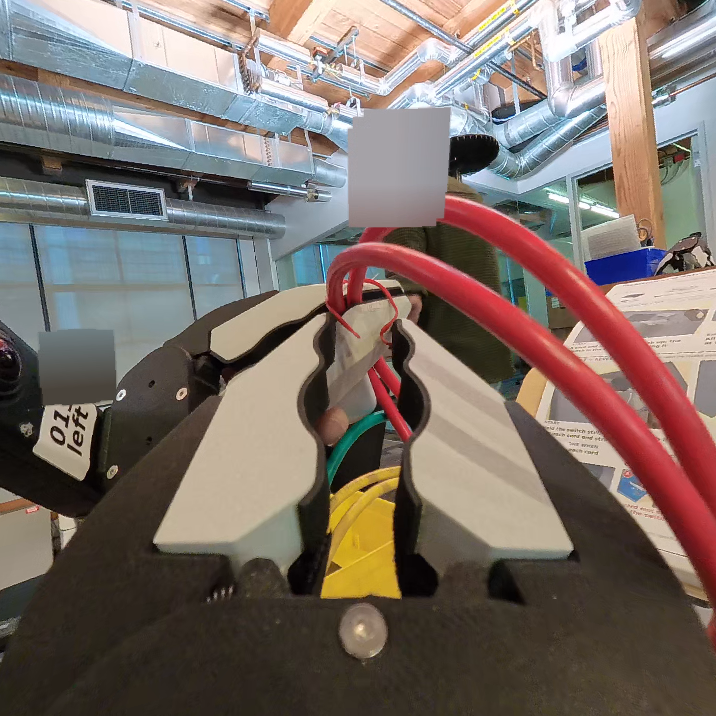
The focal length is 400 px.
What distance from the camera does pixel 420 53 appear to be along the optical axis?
2.78 m

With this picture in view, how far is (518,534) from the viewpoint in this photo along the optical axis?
2.55 inches

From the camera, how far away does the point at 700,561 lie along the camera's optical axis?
6.6 centimetres

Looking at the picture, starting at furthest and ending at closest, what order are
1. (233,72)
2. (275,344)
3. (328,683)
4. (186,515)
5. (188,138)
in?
(188,138) > (233,72) > (275,344) > (186,515) > (328,683)

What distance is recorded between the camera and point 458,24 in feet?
9.92

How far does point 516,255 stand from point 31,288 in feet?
17.65

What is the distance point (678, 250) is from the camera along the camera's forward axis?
1.36 m

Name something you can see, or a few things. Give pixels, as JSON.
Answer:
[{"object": "person", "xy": [461, 321]}, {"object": "green cord", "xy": [349, 438]}, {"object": "red cord", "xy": [628, 334]}, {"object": "tie", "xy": [396, 310]}, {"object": "yellow cord", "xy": [366, 496]}, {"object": "yellow bin", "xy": [359, 551]}]

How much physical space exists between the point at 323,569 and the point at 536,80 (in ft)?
14.67

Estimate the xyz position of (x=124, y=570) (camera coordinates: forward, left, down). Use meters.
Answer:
(0.060, 0.035, 0.032)

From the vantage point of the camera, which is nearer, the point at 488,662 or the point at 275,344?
the point at 488,662

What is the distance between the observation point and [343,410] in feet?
0.57

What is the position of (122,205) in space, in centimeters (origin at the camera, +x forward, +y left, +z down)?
(394.8, 233.3, -150.7)

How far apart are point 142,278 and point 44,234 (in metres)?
0.99

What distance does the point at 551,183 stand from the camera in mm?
3842

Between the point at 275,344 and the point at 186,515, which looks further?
the point at 275,344

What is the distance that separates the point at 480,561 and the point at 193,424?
6.3 centimetres

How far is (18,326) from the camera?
13.153 ft
